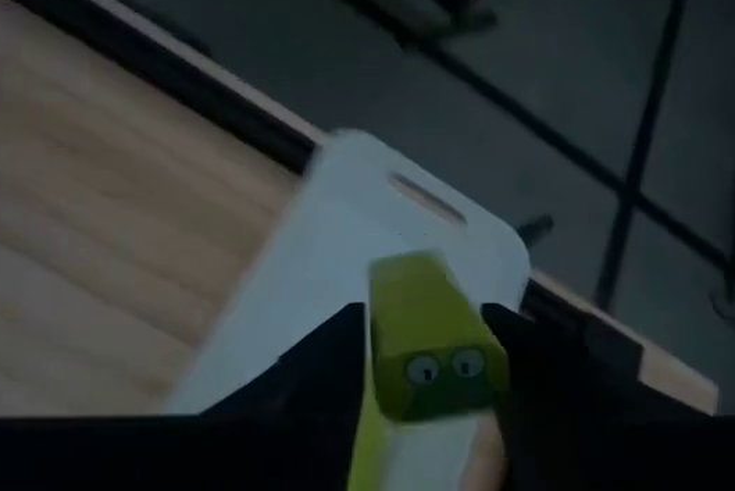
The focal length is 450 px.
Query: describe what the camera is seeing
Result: A dim, blurry view of dark gripper jaws around a yellow-green object with cartoon eyes, above a white cutting board on a wooden table.
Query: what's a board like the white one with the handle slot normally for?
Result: Chopping food on
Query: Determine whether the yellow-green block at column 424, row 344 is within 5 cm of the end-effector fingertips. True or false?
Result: true
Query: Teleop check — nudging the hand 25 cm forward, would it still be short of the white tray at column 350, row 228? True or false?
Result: false
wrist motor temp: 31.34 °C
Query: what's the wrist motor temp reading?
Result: 31.34 °C
